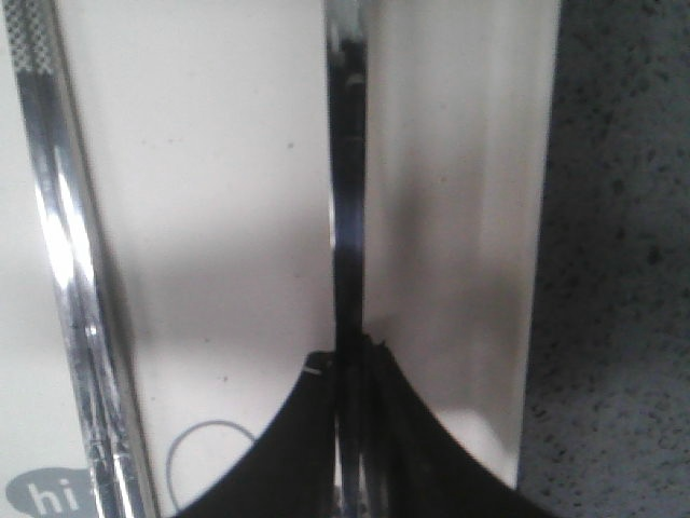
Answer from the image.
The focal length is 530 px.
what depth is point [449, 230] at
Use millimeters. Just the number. 121
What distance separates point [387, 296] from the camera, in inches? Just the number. 5.0
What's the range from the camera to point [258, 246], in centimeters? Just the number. 12.1
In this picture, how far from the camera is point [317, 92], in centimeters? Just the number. 11.2
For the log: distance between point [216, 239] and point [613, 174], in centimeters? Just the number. 9.1
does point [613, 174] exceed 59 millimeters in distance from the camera yes
